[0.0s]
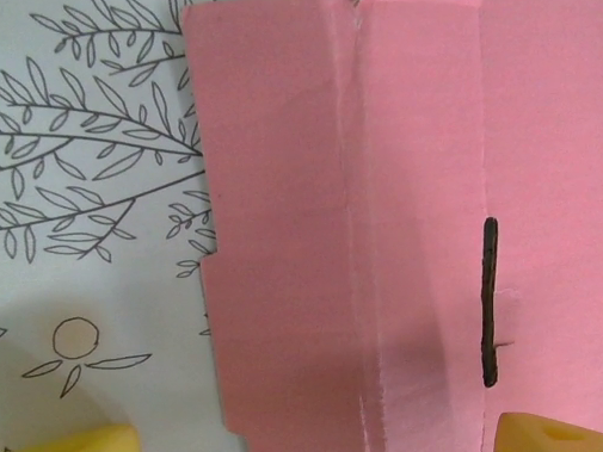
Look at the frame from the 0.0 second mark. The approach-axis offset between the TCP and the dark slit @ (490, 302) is 0.9 inches.
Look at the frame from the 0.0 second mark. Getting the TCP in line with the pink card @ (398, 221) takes 0.6 inches to the right and 1.6 inches up.
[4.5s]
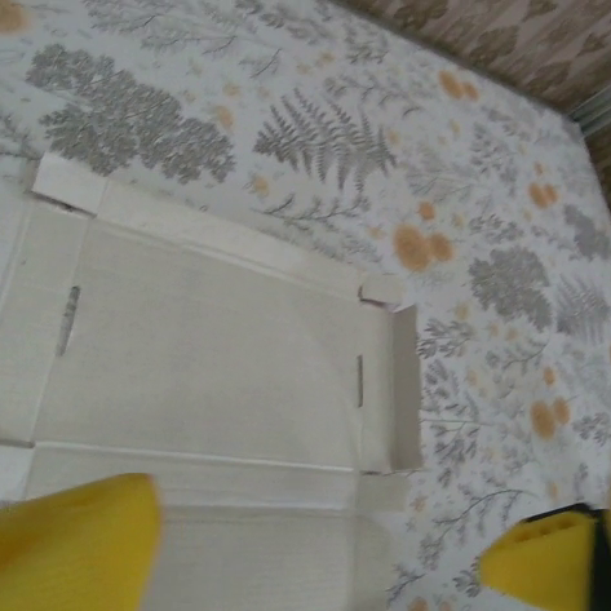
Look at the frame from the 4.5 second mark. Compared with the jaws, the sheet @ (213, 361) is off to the left.
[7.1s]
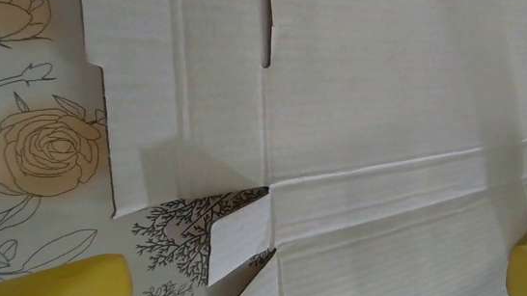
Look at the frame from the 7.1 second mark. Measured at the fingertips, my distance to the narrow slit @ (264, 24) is 3.5 inches.
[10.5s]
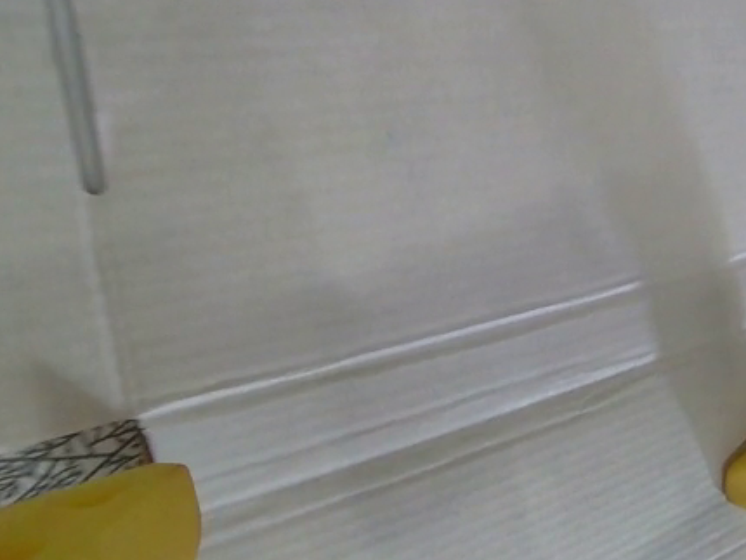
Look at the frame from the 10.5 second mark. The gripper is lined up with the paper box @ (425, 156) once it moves 0.4 inches to the left and 0.8 inches up.
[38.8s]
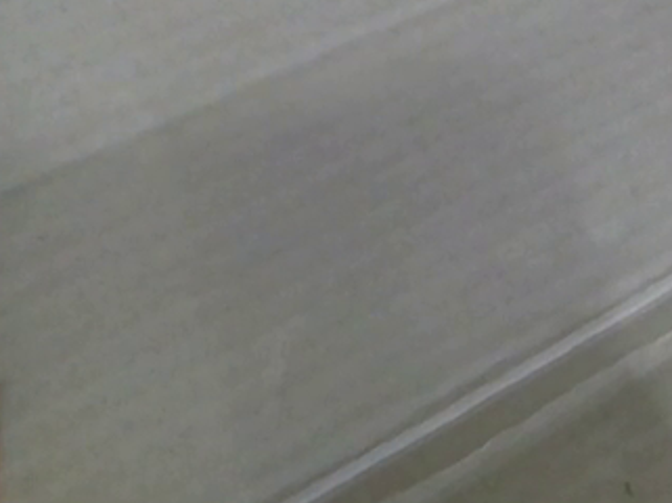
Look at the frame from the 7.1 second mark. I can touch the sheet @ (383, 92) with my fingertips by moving 1.2 inches to the right, 0.5 inches up and 3.6 inches forward.
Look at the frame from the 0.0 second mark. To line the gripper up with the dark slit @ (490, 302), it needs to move 1.6 inches to the right.
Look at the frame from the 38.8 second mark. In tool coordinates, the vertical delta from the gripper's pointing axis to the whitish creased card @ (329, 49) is 1.3 inches up.
